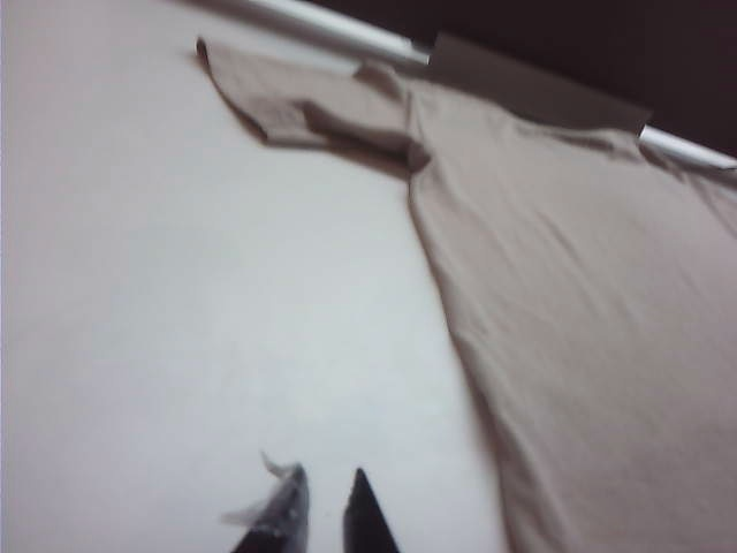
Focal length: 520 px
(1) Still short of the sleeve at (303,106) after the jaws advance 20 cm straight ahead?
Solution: yes
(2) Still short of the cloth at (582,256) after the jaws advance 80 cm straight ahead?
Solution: no
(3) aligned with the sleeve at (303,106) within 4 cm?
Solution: no
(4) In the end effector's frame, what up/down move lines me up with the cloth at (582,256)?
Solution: down by 12.1 cm
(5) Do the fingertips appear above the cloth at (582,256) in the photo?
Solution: no
